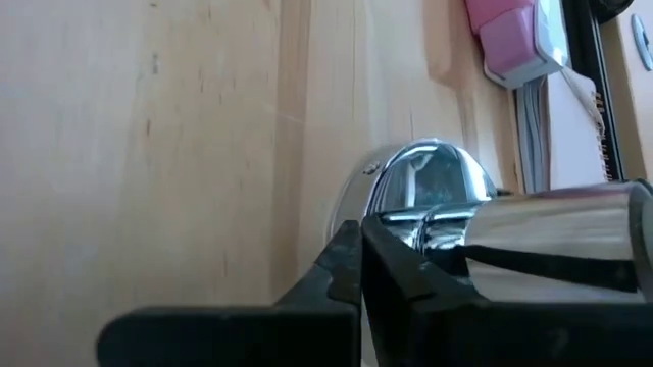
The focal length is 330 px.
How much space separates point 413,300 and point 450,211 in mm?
54

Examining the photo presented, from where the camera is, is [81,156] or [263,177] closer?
[81,156]

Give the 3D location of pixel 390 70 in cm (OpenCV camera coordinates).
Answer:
(3.0, -5.3, 15.7)

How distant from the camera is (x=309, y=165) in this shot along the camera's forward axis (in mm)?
123

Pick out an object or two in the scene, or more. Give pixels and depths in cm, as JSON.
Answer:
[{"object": "round silvery socket", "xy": [423, 189], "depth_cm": 14.0}]

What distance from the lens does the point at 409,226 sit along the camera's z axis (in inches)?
4.27

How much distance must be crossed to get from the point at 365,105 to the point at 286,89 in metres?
0.039

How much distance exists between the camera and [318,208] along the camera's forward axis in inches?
4.82

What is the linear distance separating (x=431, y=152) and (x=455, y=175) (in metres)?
0.017

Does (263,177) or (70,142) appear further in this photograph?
(263,177)

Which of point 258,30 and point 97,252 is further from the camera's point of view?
point 258,30

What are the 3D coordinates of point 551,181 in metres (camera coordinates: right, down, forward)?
(0.155, -0.001, 0.226)

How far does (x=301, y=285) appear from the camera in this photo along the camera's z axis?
65 millimetres

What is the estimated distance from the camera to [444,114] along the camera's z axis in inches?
7.00

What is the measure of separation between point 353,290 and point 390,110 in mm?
108

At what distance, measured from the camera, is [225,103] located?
0.353ft

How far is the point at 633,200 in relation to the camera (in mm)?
77

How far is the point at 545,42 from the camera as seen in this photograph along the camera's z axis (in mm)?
196
